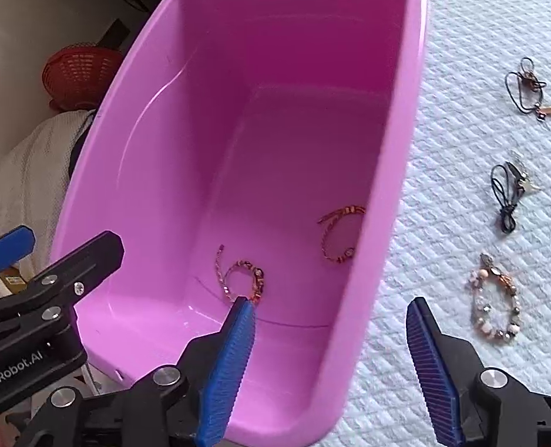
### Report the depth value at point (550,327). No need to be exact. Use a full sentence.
Along the camera's viewing axis, point (550,327) is 265 mm out.

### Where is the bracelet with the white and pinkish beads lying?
It is lying on the pale quilted-looking surface to the right of the tub.

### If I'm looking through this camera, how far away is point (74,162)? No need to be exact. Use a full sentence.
The distance from the camera to point (74,162) is 680 mm.

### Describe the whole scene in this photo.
A robot gripper with black and blue parts hovers over a large pink plastic tub that holds two bracelet-like items. Beside the tub, more small pieces of jewelry or cord lie on a pale, quilted-looking surface. A red basket and some pale fabric are visible at the upper left.

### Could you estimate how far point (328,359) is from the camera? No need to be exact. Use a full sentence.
From where the picture was taken, point (328,359) is about 166 mm away.

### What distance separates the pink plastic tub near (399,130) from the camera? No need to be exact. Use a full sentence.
Looking through the camera, the pink plastic tub near (399,130) is about 181 mm away.

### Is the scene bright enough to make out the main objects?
Yes, the scene is lit well enough to make out the main objects clearly.

